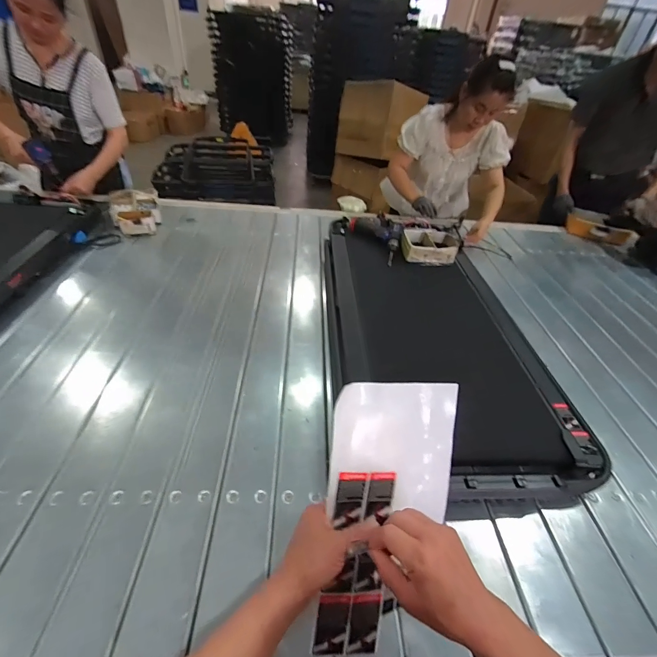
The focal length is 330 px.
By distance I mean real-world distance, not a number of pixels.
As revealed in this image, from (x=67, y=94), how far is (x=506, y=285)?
1.933 m

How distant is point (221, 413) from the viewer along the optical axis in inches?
29.22

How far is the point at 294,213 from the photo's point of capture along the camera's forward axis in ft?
5.415

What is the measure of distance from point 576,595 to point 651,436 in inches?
21.56

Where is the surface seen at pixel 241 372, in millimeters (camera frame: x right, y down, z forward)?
(-219, 110, 845)

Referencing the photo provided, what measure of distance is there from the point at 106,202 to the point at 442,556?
5.596 feet

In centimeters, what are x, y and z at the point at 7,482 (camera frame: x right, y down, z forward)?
(-58.1, 27.8, 60.3)

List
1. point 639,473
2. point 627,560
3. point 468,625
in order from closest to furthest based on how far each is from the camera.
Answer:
point 468,625 → point 627,560 → point 639,473

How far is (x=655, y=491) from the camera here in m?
0.688

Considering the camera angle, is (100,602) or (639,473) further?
(639,473)

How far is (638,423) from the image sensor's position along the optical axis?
89.3 cm

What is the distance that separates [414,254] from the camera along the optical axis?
118.2 centimetres

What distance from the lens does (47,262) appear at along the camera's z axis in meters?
1.095

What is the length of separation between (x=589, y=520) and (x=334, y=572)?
600 millimetres

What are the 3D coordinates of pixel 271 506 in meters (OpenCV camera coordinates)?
(-0.103, 0.321, 0.602)

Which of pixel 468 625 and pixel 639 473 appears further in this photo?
pixel 639 473

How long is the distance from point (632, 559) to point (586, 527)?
0.074 meters

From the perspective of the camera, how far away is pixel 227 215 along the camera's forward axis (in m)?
1.539

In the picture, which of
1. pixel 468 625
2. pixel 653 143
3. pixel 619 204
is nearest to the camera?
pixel 468 625

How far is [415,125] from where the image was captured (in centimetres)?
145.0

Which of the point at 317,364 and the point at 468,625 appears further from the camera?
the point at 317,364

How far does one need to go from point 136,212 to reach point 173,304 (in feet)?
1.886

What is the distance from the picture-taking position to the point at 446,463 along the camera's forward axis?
426 mm
